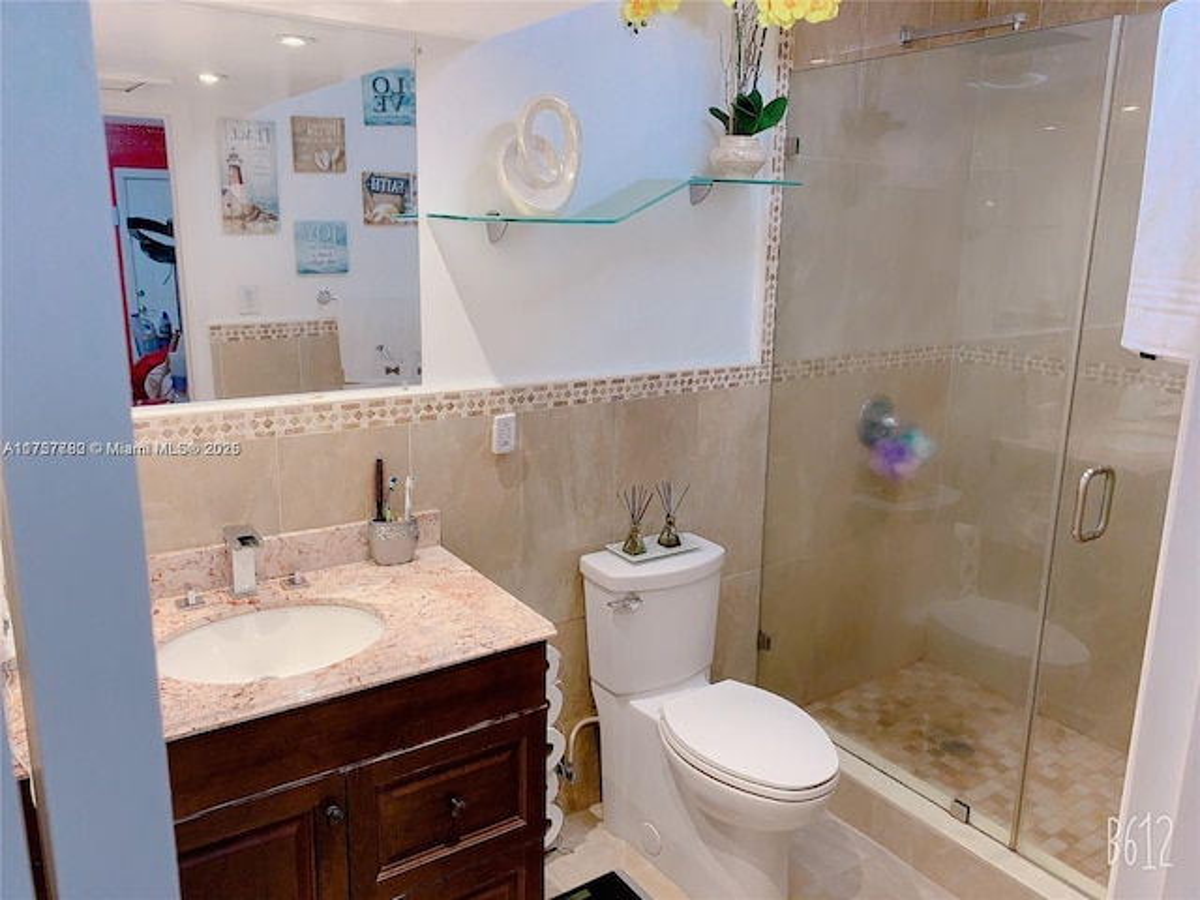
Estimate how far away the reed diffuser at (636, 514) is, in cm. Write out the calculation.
Edge pixels: (639, 486), (629, 555)
Actual span ≈ 18.6 cm
Span in the image = √((639 - 629)² + (555 - 486)²) = 70 px
Focal length ≈ 950 px
Depth = focal length × actual span / span in the image = 950 × 18.6 / 70 = 252.4 cm
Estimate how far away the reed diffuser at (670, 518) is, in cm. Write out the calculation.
Edge pixels: (672, 483), (662, 547)
Actual span ≈ 17.6 cm
Span in the image = √((672 - 662)² + (547 - 483)²) = 65 px
Depth = focal length × actual span / span in the image = 950 × 17.6 / 65 = 257.2 cm
